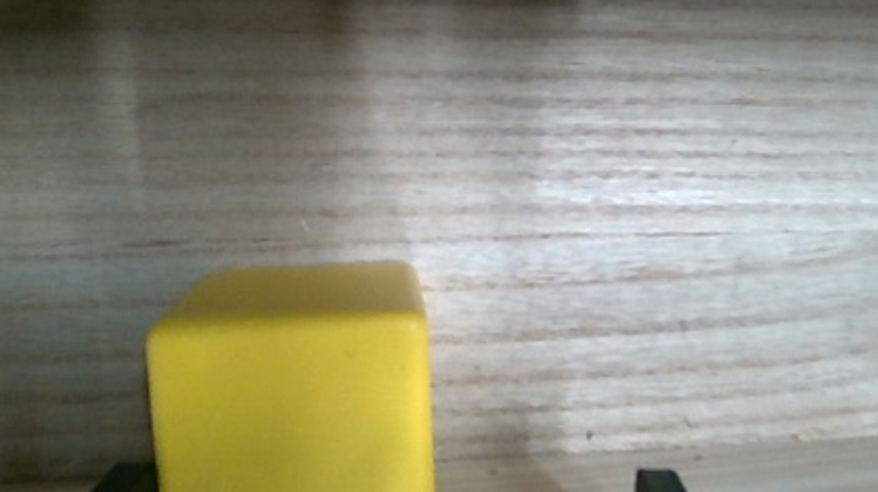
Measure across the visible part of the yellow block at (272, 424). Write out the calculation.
Actual span: about 5.0 cm
Edge pixels: (154, 433), (430, 412)
Span in the image = sqrt((430 - 154)^2 + (433 - 412)^2) = 277 px
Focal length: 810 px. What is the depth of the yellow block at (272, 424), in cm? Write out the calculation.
Depth = focal length * actual span / span in the image = 810 * 5.0 / 277 = 14.6 cm
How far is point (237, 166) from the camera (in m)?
0.184
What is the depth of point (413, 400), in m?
0.150
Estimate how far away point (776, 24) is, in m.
0.192
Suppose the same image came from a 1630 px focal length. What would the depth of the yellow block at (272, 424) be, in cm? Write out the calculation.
Depth = focal length * actual span / span in the image = 1630 * 5.0 / 277 = 29.4 cm
